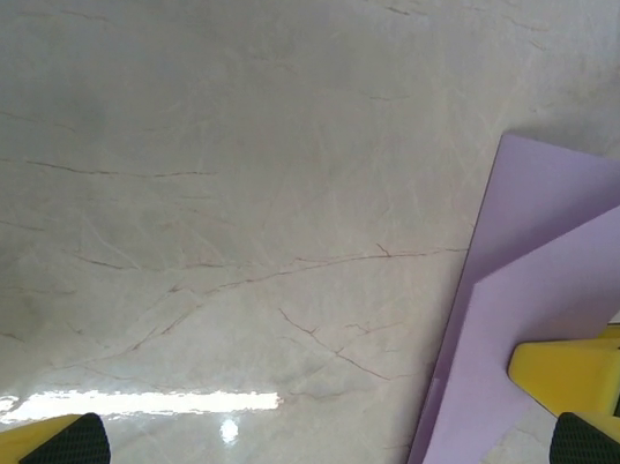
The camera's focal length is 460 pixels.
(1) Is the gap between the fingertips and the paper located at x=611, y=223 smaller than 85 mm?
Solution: No.
